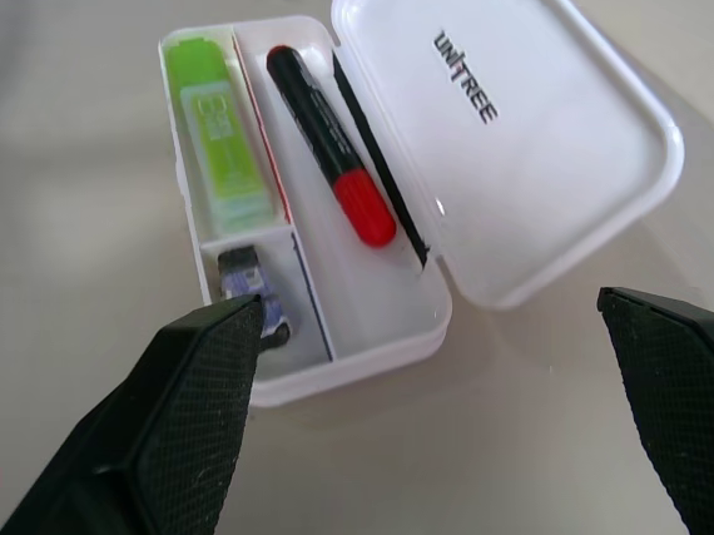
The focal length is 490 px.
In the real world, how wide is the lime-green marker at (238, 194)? 2.4 centimeters
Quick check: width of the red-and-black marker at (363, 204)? 1.7 centimeters
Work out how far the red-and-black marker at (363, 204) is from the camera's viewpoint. 22.1 centimeters
